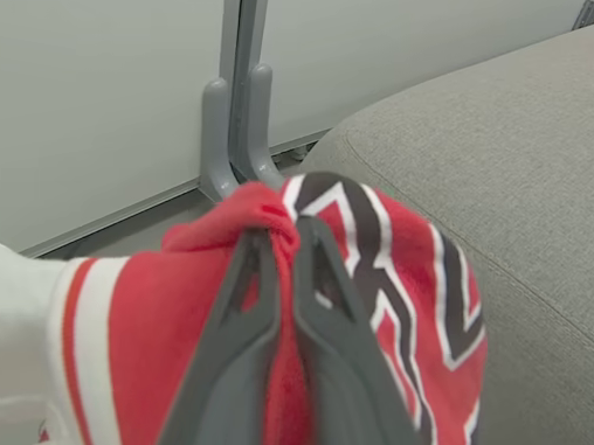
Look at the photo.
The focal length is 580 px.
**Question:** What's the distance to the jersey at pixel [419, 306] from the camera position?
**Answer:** Measured from the camera, the jersey at pixel [419, 306] is 11.4 cm away.

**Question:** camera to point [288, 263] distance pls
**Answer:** Point [288, 263] lies at roughly 8.9 cm from the camera.

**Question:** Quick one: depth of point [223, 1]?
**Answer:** The depth at point [223, 1] is 68.6 cm.

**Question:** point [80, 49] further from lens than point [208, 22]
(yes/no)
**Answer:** no

